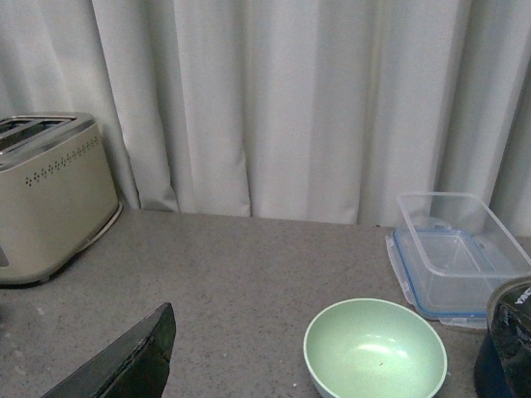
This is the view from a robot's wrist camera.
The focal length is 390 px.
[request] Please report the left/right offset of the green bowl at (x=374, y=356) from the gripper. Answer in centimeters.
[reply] Roughly 7.9 centimeters to the right.
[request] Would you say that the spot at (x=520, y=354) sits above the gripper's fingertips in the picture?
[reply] No.
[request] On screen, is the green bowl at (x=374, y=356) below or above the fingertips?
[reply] The green bowl at (x=374, y=356) appears below the fingertips in the photo.
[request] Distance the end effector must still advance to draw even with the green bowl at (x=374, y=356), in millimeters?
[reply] Around 215 millimeters to go.
